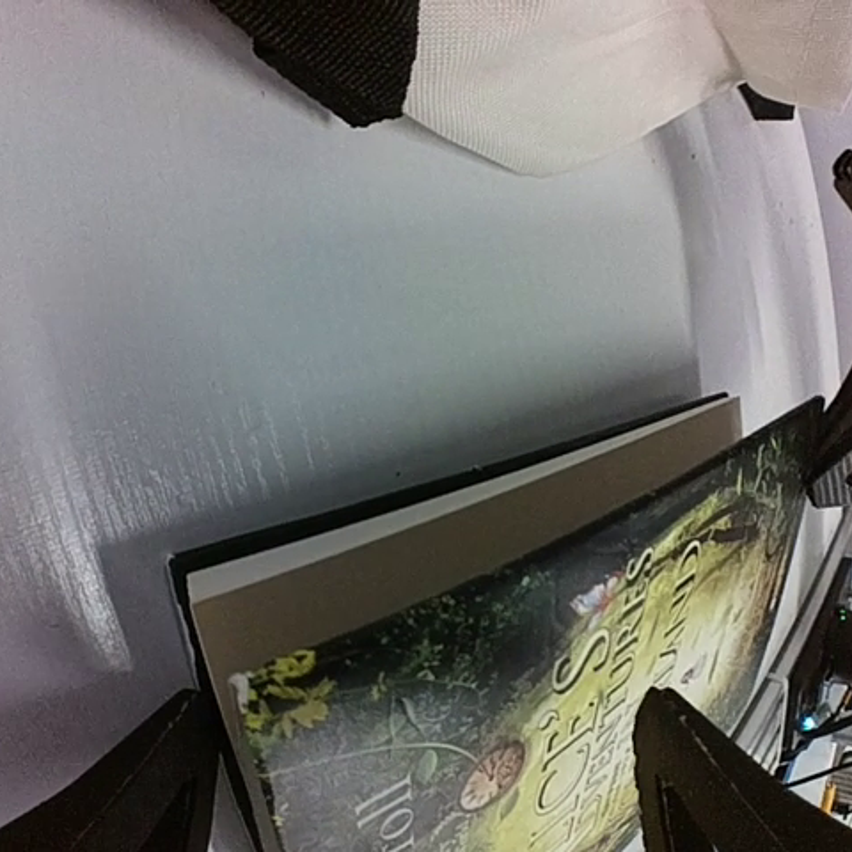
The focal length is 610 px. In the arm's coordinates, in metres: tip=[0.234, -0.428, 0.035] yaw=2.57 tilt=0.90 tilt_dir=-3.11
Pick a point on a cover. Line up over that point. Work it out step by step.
Cover: pixel (433, 788)
Going straight down, the gripper lands at: (435, 720)
Error right in the picture ~ -0.007 m
Error up in the picture ~ -0.007 m
Picture right, in the arm's axes = (cos(yaw), sin(yaw)) = (cos(2.57), sin(2.57)) = (-0.841, 0.541)
Picture up, in the arm's axes = (-sin(yaw), cos(yaw)) = (-0.541, -0.841)
Move = error right * picture right + error up * picture up = -0.007 * (-0.841, 0.541) + (-0.007) * (-0.541, -0.841) = (0.010, 0.002) m
Target = tip + move = (0.234, -0.428) + (0.010, 0.002) = (0.244, -0.426) m
Length of the move = sqrt(0.010**2 + 0.002**2) = 0.010 m
Lined up already (within 0.02 m)? 0.010 < 0.02, so yes
